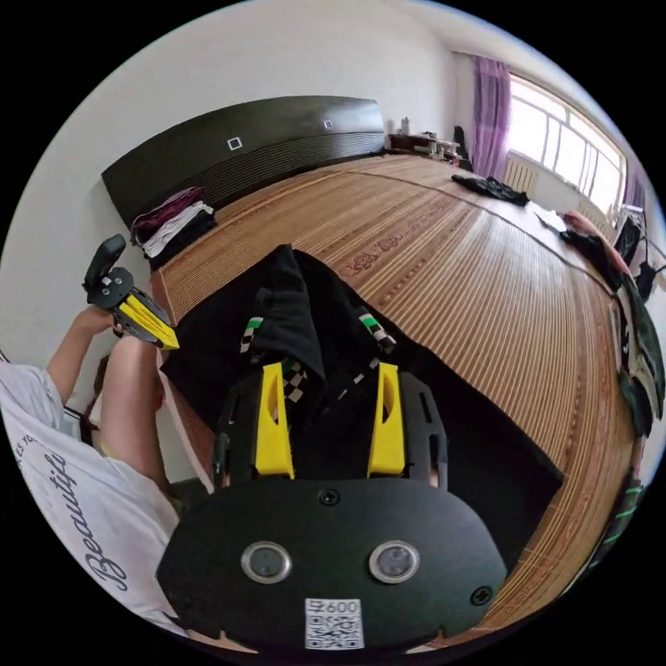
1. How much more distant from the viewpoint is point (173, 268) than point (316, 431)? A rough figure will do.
Point (173, 268) is farther by 33 cm.
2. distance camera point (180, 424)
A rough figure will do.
Maybe 30 cm.
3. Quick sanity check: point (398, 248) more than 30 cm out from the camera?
yes
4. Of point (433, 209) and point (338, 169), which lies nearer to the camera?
That would be point (433, 209).
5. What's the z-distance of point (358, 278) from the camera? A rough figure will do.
Point (358, 278) sits about 41 cm away.
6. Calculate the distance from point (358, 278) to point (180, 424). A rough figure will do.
Just about 47 cm.
